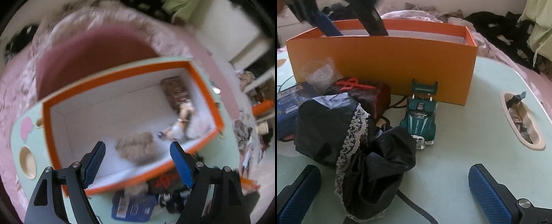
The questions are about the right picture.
### What depth does the camera see the black cloth at (x=354, y=138) at?
(A) 44 mm (B) 90 mm
B

### What depth does the camera see the surface at (x=494, y=129) at?
(A) 161 mm (B) 95 mm (C) 272 mm (D) 56 mm
A

### What depth does the camera see the pale green table at (x=479, y=138) at?
(A) 99 mm (B) 150 mm
B

### What depth does the camera see the blue tin at (x=286, y=107) at?
(A) 136 mm (B) 206 mm
A

### What depth does the camera see the orange box at (x=383, y=70) at?
(A) 178 mm (B) 70 mm (C) 284 mm (D) 112 mm
A

### What depth does the camera see the green toy car at (x=420, y=118) at?
(A) 573 mm (B) 280 mm (C) 137 mm
C

### The surface at (x=356, y=223) is how far from the camera?
(A) 84 mm (B) 141 mm (C) 234 mm (D) 51 mm
A

### Could you estimate how far the surface at (x=427, y=27) is from the camera?
(A) 257 mm (B) 156 mm (C) 426 mm
A

